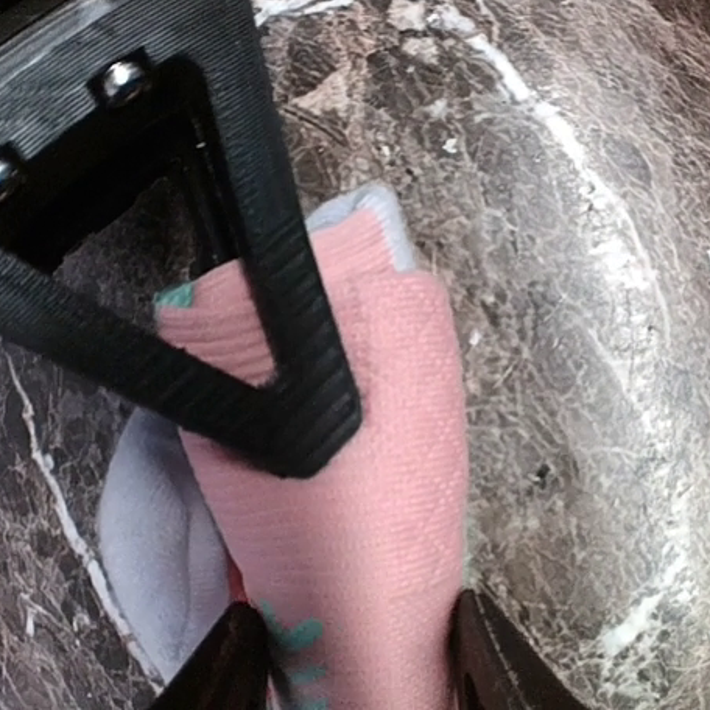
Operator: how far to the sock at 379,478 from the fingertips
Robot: 3.4 cm
